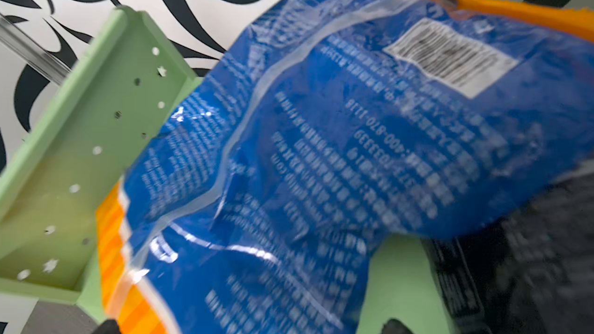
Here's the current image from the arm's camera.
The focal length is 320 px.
If a marble started at the bag at [401, 101] and rolled straight toward the right edge of the photo, would it cross the photo's centre line?
(1) no
(2) yes
(1) no
Suppose I mirror this picture across its vertical axis. Would the bag at [401, 101] then appear on the left or right?
(1) left
(2) right
(1) left
